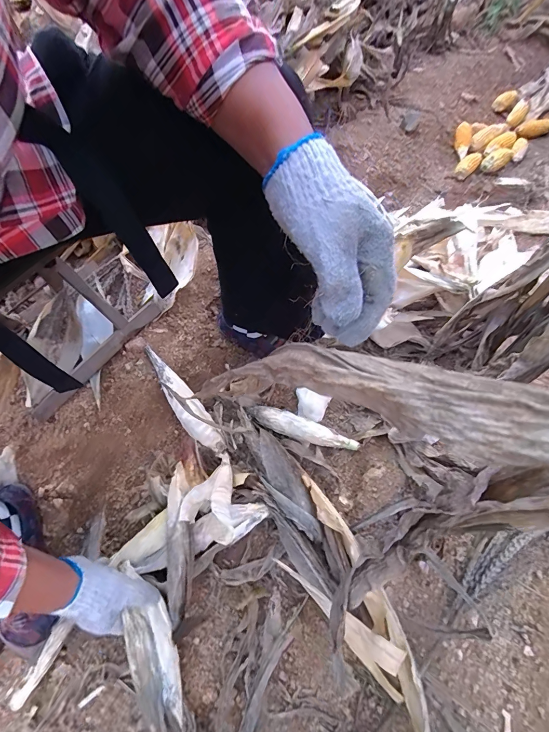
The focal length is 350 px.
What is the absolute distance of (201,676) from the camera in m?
0.45

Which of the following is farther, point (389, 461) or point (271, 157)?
point (389, 461)

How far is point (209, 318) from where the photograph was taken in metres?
0.72

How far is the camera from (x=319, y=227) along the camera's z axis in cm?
23.7

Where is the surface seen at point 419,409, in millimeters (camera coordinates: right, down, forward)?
(46, 14, 111)

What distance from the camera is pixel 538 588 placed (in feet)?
1.64

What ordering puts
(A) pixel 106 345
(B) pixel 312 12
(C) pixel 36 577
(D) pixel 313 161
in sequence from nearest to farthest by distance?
(D) pixel 313 161 < (C) pixel 36 577 < (A) pixel 106 345 < (B) pixel 312 12

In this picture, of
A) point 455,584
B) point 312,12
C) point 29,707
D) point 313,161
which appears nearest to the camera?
point 313,161

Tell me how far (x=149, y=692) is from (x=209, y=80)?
24.85 inches

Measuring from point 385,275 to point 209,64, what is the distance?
0.19m

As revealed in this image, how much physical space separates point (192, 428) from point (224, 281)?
10.14 inches

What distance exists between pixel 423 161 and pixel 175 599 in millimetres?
1242

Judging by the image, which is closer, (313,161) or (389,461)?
(313,161)

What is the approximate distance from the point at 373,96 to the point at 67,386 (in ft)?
4.13

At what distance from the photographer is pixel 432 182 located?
1.02 metres

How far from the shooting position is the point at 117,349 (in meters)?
0.66

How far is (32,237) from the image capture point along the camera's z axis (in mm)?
315

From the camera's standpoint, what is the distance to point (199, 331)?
700 millimetres

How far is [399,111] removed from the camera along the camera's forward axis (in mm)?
1060

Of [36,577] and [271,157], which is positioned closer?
[271,157]

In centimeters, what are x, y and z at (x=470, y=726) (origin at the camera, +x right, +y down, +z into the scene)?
(23.9, 43.9, 42.6)

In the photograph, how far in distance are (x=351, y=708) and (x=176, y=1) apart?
709 mm

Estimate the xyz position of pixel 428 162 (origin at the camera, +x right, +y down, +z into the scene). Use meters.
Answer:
(0.472, -0.624, 1.059)
